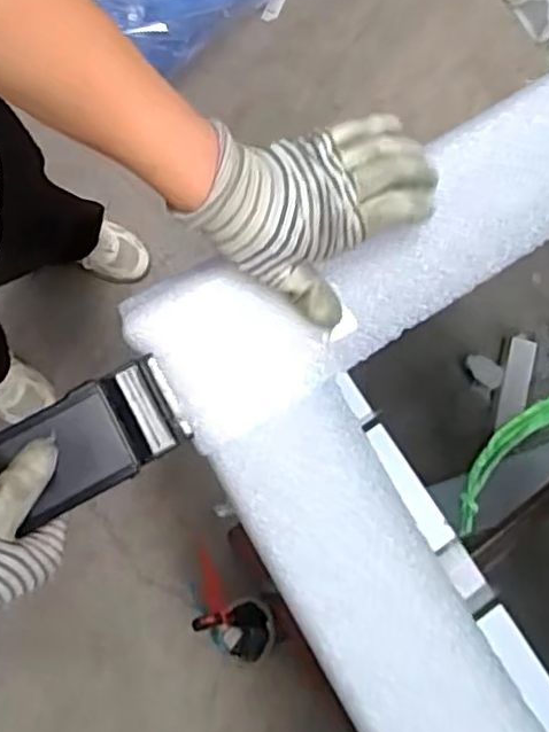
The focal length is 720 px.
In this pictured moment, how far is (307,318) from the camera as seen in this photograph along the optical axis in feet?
1.519

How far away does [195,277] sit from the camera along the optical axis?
460 mm

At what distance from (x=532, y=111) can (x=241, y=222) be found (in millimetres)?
234

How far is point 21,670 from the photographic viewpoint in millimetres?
1382

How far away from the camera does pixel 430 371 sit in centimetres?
146.4

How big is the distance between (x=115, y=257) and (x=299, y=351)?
0.885 m

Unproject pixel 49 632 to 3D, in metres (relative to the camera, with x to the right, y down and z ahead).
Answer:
(-0.423, 0.471, 1.402)

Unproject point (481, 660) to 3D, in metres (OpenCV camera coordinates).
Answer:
(0.121, 0.171, 0.506)

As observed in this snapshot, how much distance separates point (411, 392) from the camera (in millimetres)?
1472

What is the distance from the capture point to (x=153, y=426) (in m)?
0.447

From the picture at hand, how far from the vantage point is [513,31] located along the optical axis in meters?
1.458

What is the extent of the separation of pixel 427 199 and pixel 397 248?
0.138ft

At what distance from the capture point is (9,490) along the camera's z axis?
1.338ft

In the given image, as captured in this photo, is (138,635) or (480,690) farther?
(138,635)

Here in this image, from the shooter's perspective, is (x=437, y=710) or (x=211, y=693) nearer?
(x=437, y=710)

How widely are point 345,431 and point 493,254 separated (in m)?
0.156

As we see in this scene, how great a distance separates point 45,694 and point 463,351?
0.986 metres

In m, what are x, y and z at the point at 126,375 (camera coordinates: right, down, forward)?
(-0.092, 0.002, 0.442)

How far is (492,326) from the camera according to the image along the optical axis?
146.0 centimetres

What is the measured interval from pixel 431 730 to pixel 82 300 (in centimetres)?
100.3
